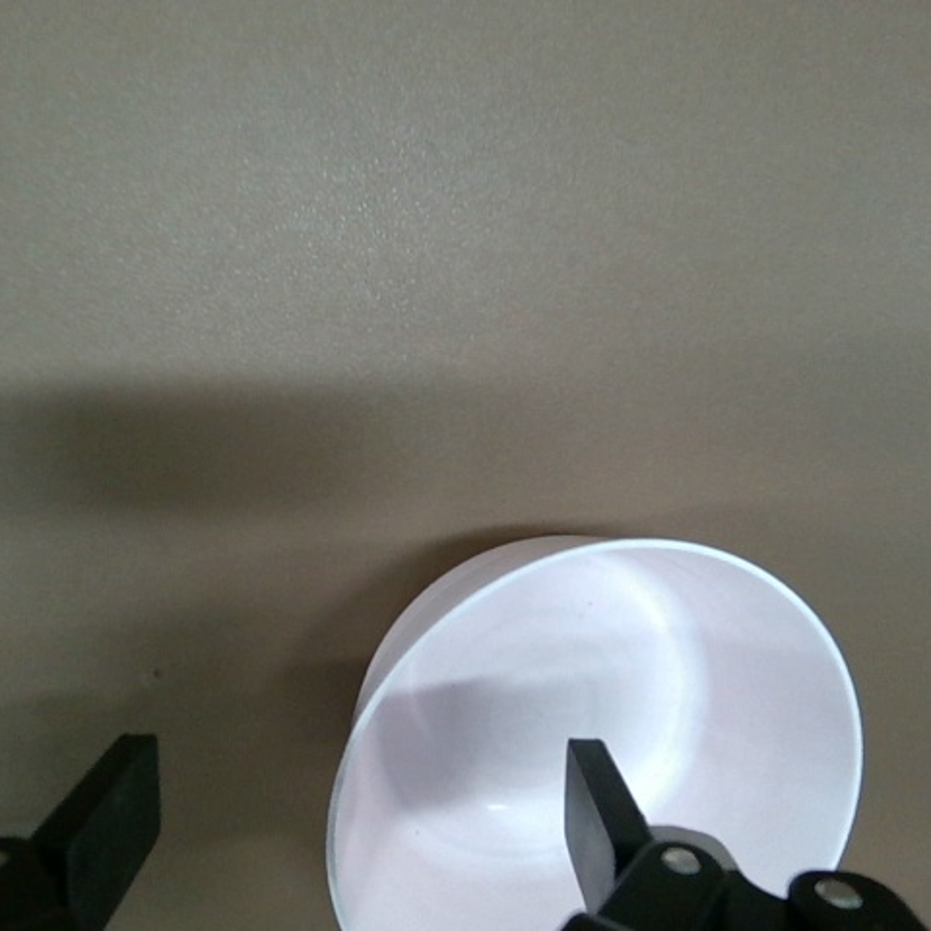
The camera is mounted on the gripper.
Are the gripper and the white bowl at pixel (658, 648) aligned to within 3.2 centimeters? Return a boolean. false
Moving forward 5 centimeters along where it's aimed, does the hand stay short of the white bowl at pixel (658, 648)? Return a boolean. false
